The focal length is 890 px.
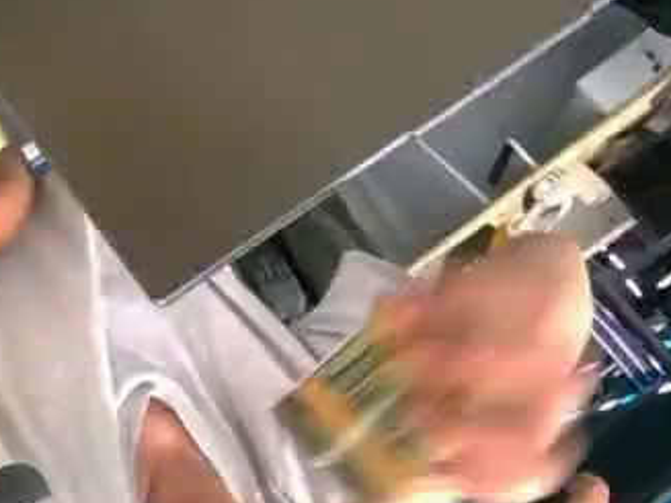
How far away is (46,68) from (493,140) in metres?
2.272

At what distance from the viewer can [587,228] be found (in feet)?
9.442

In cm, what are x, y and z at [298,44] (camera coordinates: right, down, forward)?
(-1.8, -9.3, 41.1)

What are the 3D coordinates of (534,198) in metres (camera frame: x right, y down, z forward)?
(0.552, -0.149, 2.737)

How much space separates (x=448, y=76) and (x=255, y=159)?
8.7 cm

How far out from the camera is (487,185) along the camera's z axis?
2714 mm

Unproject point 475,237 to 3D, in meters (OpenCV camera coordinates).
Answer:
(0.394, -0.038, 2.769)

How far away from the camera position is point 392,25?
0.411 metres

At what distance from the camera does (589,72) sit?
2.626 m

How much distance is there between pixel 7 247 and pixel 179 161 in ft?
1.087

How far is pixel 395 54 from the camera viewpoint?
403 mm

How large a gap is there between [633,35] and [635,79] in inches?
4.52

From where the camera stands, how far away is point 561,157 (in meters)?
2.645

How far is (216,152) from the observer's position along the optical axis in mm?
386

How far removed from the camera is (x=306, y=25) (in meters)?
0.416

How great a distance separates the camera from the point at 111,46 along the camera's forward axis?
42.1 centimetres
